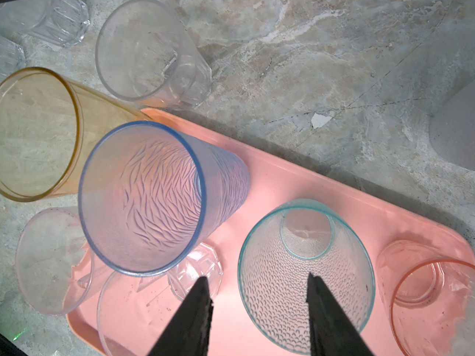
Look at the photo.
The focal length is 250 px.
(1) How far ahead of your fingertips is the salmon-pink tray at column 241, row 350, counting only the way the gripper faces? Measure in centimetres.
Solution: 8.4
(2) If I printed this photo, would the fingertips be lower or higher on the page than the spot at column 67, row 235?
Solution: lower
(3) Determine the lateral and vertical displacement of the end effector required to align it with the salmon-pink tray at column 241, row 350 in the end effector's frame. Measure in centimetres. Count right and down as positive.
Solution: [-1.4, 20.7]
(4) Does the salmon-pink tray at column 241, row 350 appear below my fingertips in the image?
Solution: yes
